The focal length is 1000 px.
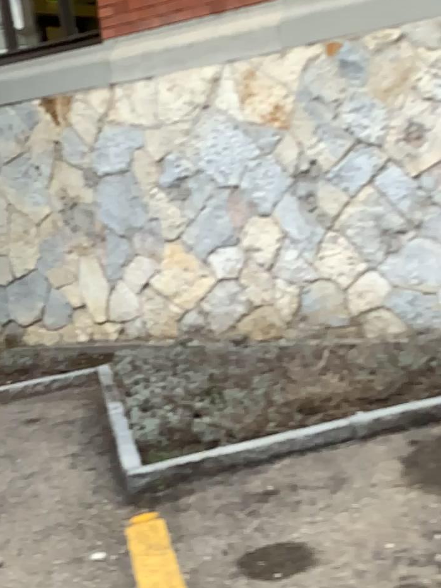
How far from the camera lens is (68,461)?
4.74m

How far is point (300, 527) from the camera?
11.4 ft

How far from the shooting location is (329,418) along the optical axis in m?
4.55

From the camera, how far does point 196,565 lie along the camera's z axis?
333 centimetres

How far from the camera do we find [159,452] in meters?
4.44

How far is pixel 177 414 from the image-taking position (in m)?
4.57
